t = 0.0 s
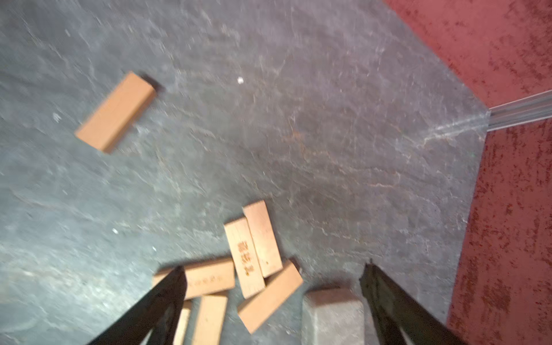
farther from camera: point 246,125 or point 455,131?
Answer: I'd go with point 455,131.
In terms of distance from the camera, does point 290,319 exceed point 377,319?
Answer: Yes.
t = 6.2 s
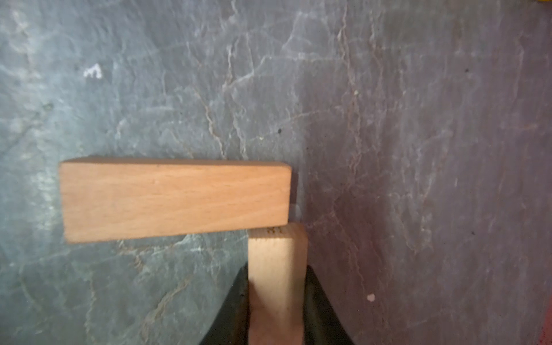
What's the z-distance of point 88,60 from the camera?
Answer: About 6.8 cm.
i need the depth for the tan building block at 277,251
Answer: Estimated at 8.2 cm.
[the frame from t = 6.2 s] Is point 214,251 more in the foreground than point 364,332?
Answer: Yes.
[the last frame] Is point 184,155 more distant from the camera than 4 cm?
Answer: Yes.
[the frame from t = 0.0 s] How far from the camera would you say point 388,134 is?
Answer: About 31.2 cm.
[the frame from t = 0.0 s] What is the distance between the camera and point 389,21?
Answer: Looks like 34.3 cm.
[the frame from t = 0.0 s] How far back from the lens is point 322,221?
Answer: Maybe 25.9 cm.
